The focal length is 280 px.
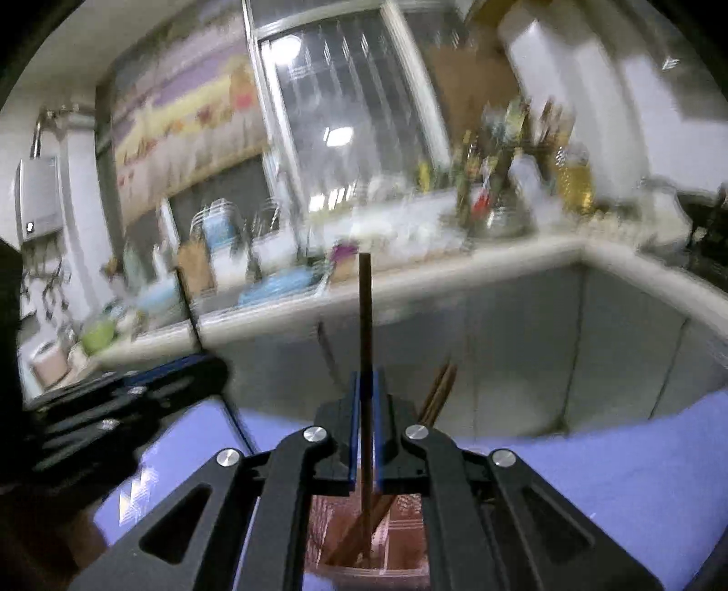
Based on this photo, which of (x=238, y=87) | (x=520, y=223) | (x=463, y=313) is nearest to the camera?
(x=463, y=313)

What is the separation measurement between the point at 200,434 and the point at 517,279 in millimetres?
804

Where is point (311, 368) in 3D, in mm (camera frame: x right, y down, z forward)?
(-150, 158, 740)

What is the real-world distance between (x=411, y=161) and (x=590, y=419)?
4.356ft

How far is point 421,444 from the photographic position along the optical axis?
2.87 inches

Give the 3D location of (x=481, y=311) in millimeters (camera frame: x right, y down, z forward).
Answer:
(291, 1, 671)

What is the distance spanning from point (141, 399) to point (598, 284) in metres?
0.87

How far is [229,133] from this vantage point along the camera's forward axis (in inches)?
39.74

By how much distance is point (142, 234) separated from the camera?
1.18m

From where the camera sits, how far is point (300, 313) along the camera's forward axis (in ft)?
2.22

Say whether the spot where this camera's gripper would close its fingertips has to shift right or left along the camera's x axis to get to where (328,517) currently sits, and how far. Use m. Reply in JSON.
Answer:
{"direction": "left", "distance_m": 0.039}

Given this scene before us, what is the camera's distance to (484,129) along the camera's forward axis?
883 mm

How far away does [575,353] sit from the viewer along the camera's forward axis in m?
0.72

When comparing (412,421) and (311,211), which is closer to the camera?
(412,421)

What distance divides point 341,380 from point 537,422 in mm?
745

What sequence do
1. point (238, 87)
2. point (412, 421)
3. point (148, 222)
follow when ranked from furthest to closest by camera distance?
point (148, 222) > point (238, 87) > point (412, 421)

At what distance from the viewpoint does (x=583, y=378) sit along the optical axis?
68.9cm

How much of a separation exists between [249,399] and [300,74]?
1.52 meters

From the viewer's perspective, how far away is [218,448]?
401 millimetres

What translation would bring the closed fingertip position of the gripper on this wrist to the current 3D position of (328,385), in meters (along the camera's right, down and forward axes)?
(-0.108, 0.172, 0.629)

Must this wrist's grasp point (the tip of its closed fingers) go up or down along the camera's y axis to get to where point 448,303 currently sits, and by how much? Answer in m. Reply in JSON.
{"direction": "up", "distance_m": 0.054}

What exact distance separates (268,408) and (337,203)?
862mm

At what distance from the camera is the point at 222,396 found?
12.0 centimetres

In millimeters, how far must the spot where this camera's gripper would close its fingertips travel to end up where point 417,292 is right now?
544

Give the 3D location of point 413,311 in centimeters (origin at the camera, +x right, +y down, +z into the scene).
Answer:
(11.2, 0.1, 67.2)

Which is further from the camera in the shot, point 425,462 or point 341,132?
point 341,132

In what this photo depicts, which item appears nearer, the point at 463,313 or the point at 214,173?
the point at 463,313
